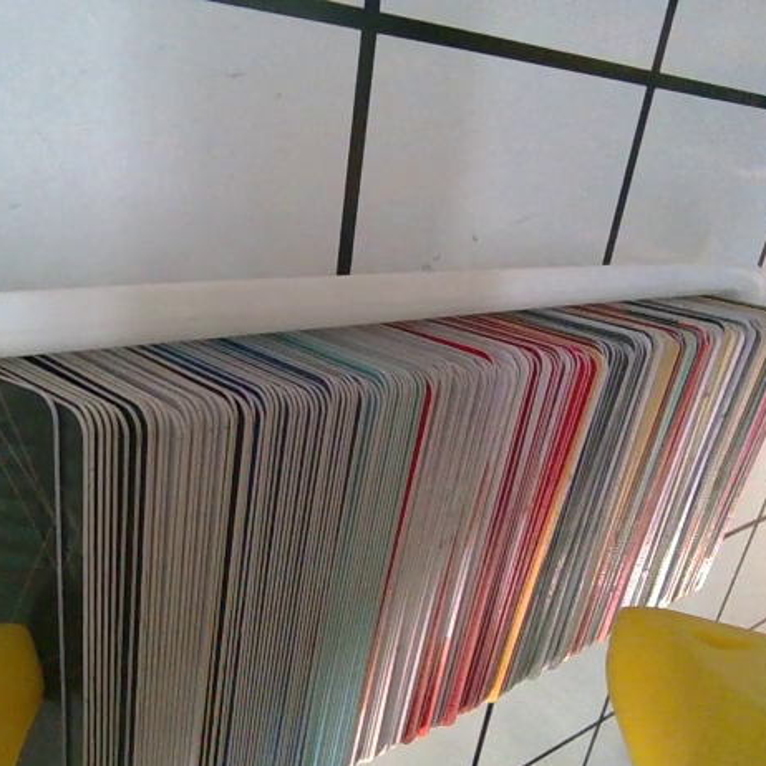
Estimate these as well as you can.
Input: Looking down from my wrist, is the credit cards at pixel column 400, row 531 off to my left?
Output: no
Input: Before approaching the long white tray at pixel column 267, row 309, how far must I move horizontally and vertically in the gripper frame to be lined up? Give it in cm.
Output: 0.7 cm to the left and 4.2 cm up
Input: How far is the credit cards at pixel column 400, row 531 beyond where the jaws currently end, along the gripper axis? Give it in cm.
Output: 1.9 cm
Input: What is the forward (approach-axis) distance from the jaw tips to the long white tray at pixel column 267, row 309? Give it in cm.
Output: 2.5 cm
